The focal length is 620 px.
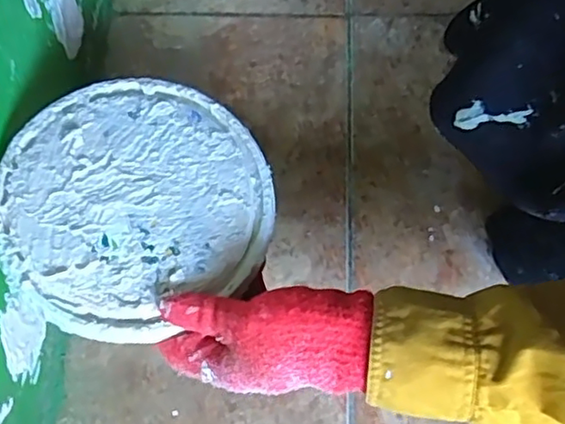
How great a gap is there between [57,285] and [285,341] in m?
0.143

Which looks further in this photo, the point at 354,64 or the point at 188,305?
the point at 354,64

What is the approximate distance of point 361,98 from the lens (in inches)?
21.97

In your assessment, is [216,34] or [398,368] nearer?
[398,368]

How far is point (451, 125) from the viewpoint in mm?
356

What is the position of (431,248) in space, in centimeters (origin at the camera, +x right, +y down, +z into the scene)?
(12.1, 2.9, 51.0)

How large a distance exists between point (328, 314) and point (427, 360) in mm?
58

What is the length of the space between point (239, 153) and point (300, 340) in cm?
14.0

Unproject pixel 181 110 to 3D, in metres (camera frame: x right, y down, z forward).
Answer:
(-0.069, -0.070, 0.425)

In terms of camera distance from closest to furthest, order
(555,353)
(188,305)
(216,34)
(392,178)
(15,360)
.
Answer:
1. (555,353)
2. (188,305)
3. (15,360)
4. (392,178)
5. (216,34)

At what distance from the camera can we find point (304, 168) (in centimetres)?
53.4

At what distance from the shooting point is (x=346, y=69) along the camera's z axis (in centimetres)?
56.9

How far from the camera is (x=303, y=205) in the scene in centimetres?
52.2

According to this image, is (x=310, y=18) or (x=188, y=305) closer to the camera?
(x=188, y=305)

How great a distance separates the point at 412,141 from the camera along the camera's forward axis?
54.4cm

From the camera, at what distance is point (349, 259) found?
50.7 cm

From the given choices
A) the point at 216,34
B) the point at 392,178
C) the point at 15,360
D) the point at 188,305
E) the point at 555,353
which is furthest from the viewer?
the point at 216,34

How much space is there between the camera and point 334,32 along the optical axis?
583 millimetres

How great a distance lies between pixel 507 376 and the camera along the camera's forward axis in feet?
1.059

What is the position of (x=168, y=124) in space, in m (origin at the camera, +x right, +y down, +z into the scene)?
(-0.077, -0.059, 0.420)

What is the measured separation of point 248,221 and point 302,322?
90 mm

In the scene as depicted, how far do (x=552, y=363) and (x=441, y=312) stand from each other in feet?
0.199

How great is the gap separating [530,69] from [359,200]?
9.60 inches
